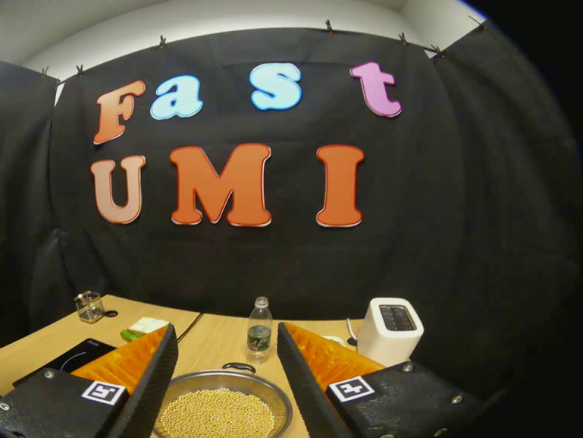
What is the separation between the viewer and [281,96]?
0.674 meters

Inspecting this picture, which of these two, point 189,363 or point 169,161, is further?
point 169,161

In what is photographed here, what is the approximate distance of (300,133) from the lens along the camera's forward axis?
69.4cm

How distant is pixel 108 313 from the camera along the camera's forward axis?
607 millimetres

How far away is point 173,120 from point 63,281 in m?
0.968

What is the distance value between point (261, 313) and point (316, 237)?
331 millimetres

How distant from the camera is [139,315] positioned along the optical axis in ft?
2.148

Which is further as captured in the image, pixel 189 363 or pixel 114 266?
pixel 114 266

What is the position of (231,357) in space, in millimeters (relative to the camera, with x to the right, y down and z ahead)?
(-127, 404, 515)

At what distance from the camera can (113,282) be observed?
2.547 feet

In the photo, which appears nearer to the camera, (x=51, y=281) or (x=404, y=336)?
(x=404, y=336)

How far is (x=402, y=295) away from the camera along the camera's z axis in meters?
0.788

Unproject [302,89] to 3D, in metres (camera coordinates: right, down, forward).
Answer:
(0.065, -0.459, 0.671)

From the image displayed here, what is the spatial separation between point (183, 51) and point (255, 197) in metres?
0.693

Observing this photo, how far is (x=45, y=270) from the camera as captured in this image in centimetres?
62.8

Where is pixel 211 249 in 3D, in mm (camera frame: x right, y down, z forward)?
(-255, 113, 749)

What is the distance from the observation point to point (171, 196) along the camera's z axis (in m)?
0.722

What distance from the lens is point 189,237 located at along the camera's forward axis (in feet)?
2.438

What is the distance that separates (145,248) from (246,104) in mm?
668

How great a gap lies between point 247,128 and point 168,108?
0.299m

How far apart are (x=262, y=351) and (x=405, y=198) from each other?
64.5cm
